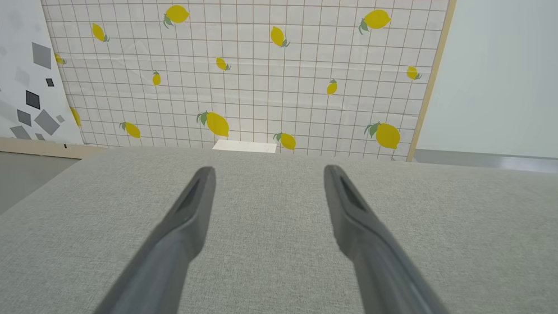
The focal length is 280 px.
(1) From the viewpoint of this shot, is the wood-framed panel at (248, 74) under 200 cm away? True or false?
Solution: True
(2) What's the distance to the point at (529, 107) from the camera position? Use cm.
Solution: That's 106.1 cm.
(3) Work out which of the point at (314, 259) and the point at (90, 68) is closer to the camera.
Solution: That's the point at (314, 259).
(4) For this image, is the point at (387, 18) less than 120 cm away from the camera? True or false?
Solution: True
